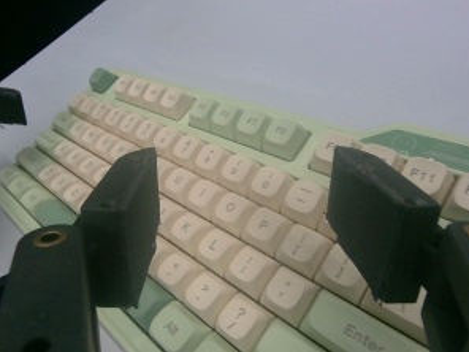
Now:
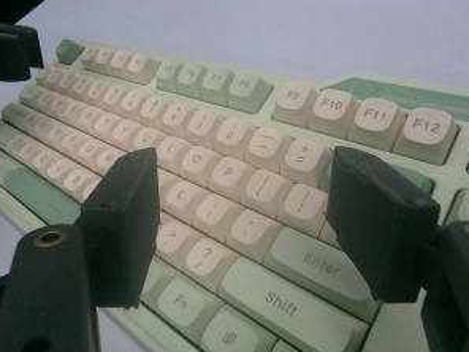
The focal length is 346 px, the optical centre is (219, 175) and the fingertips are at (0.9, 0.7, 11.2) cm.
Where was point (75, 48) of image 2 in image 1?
[108, 77]
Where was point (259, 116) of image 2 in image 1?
[295, 164]
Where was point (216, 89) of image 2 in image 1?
[251, 133]
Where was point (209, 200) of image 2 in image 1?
[244, 254]
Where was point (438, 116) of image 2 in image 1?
out of view
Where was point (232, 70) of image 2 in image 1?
[268, 114]
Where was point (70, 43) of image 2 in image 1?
[103, 72]
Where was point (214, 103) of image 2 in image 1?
[249, 146]
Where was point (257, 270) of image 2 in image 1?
[292, 335]
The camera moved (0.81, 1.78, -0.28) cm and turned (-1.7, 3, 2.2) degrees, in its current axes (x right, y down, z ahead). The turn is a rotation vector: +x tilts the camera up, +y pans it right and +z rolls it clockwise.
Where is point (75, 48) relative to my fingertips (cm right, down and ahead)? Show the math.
In image 1: (108, 77)
Lens distortion: small
Without the rotation = (108, 77) rotated by (1.7, -3, -2.2) degrees = (83, 69)
Shift in y = 69 - 48 = 21 px
Pixels from centre = 69 - 175 = -106 px
Depth = (focal length * move down - pixels from centre * move ahead) / shift = (346 * 1.78 - (-106) * (-0.28)) / 21 = (615.88 - 29.68) / 21 = 586.2 / 21 = 27.9 cm
Right of the camera: about -11.7 cm
Down from the camera: about -10.4 cm
Offset = (right, down, depth) - fingertips = (-11.7, -10.4, 27.9) - (0.9, 0.7, 11.2) = (-12.6, -11.1, 16.7) cm
Would closing now pinch that exact spot? no
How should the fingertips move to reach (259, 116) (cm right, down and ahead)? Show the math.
In image 1: (295, 164)
Lens distortion: small
Without the rotation = (295, 164) rotated by (1.7, -3, -2.2) degrees = (276, 151)
Shift in y = 151 - 116 = 35 px
Pixels from centre = 151 - 175 = -24 px
Depth = (focal length * move down - pixels from centre * move ahead) / shift = (346 * 1.78 - (-24) * (-0.28)) / 35 = (615.88 - 6.72) / 35 = 609.16 / 35 = 17.4 cm
Right of the camera = (x - centre x) * depth / focal length = (259 - 219) * 17.4 / 346 = 2.0 cm
Down from the camera = (y - centre y) * depth / focal length = (116 - 175) * 17.4 / 346 = -3.0 cm
Offset = (right, down, depth) - fingertips = (2.0, -3.0, 17.4) - (0.9, 0.7, 11.2) = (1.1, -3.7, 6.2) cm
Would closing now pinch that exact spot? no
